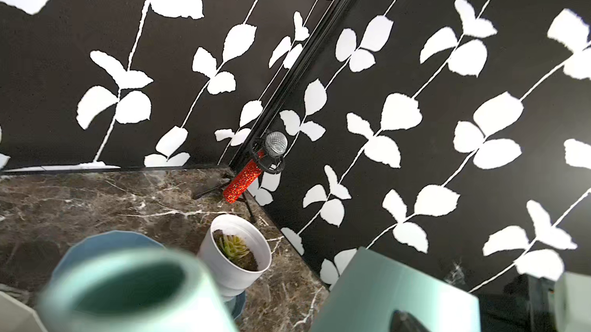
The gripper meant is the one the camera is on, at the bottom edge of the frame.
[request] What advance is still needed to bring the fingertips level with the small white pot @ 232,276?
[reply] About 25.8 centimeters.
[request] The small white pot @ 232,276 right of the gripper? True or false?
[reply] false
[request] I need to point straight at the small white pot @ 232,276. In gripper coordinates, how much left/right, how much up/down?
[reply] 7.8 centimeters to the left, then 25.3 centimeters down.
